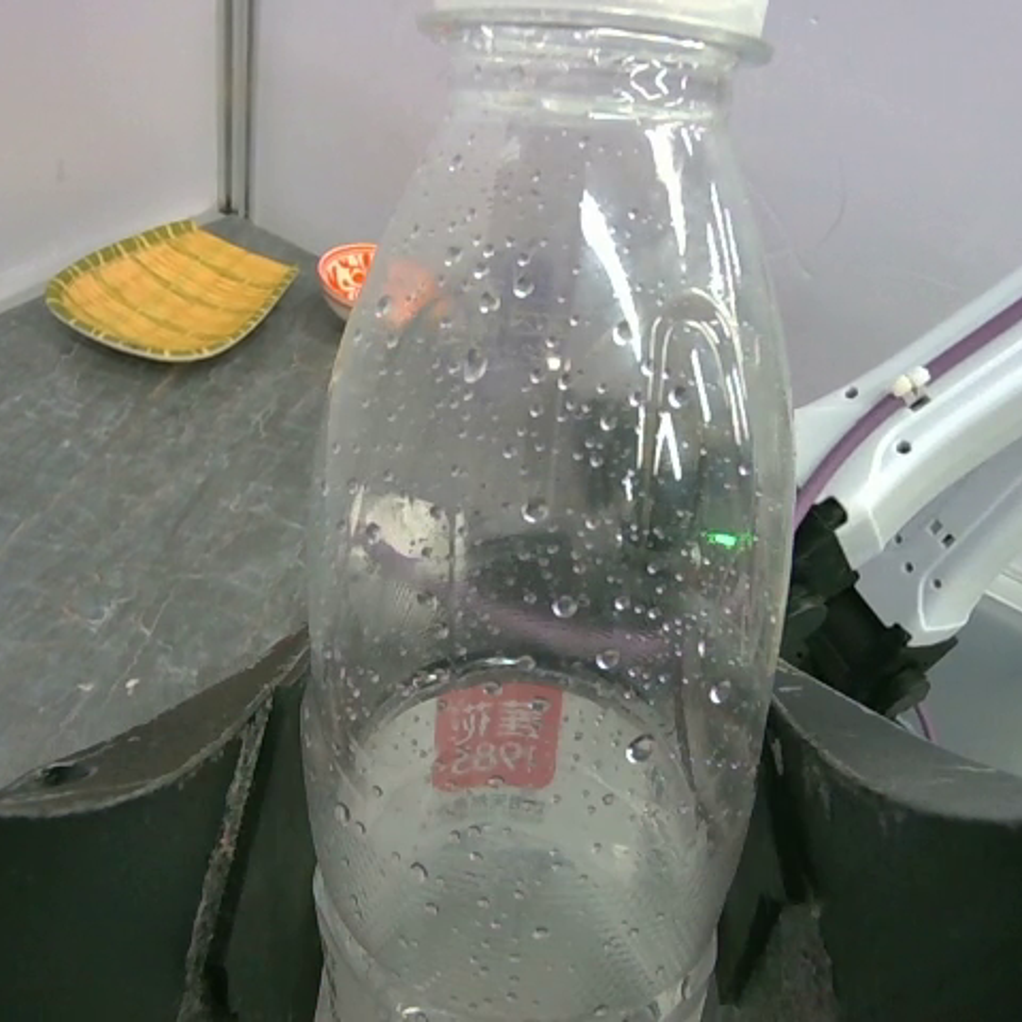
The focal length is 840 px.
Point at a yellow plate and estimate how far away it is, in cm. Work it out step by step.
Location: (171, 292)
Endpoints: (89, 256), (250, 329)
Size in pixels = sqrt((250 - 89)^2 + (329 - 256)^2) = 177 px
Physical size ≈ 16.1 cm
Distance from the camera = focal length * physical size / size in pixels = 840 * 16.1 / 177 = 76.4 cm
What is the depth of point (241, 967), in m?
0.080
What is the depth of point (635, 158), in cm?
7.0
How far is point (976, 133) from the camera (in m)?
0.635
